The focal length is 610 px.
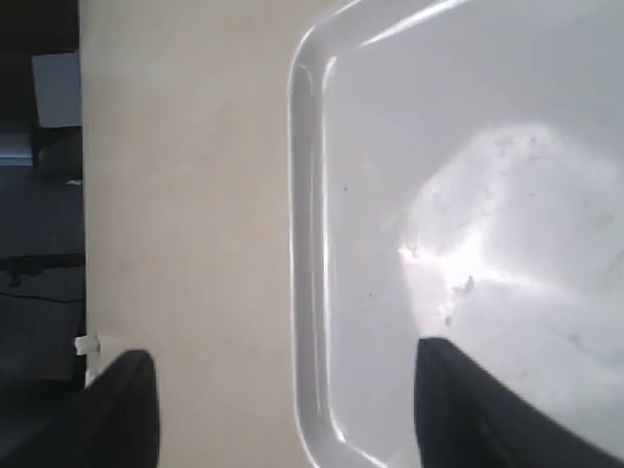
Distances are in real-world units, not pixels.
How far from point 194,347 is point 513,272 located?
0.306m

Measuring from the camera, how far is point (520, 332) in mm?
171

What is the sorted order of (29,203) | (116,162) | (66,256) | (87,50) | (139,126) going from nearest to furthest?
(139,126) < (116,162) < (87,50) < (66,256) < (29,203)

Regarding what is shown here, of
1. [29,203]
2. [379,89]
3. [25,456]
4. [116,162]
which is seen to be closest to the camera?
[25,456]

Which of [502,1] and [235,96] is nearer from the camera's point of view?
[502,1]

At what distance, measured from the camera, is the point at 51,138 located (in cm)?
187.0

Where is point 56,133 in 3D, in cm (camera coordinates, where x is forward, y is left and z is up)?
(181.7, 77.7, 30.4)

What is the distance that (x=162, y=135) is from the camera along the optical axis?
1.651 ft

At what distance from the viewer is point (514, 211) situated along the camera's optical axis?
171mm

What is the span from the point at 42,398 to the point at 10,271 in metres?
0.579

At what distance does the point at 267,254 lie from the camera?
1.057 feet

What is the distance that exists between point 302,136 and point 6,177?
6.061 ft

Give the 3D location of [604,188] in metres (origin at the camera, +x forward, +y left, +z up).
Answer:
(0.148, -0.069, 0.011)

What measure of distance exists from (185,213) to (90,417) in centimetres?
37.0

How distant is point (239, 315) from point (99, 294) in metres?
0.495

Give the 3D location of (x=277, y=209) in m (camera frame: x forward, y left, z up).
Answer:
(0.309, 0.018, 0.013)

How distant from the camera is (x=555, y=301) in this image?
161 mm

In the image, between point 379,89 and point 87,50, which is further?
point 87,50

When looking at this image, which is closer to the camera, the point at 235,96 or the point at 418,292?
the point at 418,292

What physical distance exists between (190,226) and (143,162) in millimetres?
159

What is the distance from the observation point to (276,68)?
1.007ft

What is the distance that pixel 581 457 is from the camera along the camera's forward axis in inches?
3.08

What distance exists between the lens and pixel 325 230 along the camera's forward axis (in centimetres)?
26.3
